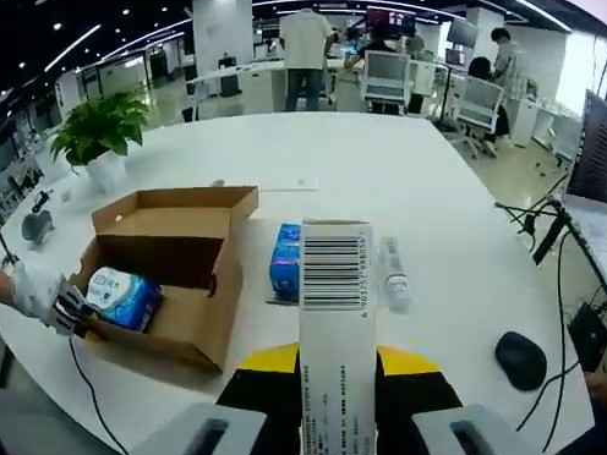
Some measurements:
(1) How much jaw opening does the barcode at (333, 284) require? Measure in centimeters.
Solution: Just about 2.4 centimeters.
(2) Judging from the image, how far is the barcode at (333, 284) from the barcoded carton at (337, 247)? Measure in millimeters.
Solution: Roughly 14 millimeters in a straight line.
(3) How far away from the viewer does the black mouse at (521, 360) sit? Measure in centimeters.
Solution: The camera is 24.8 centimeters from the black mouse at (521, 360).
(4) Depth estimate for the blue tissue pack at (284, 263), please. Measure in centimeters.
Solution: The blue tissue pack at (284, 263) sits about 33.1 centimeters away.
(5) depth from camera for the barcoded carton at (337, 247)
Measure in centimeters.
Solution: Estimated at 9.9 centimeters.
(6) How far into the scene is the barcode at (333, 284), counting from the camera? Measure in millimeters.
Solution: Roughly 95 millimeters.
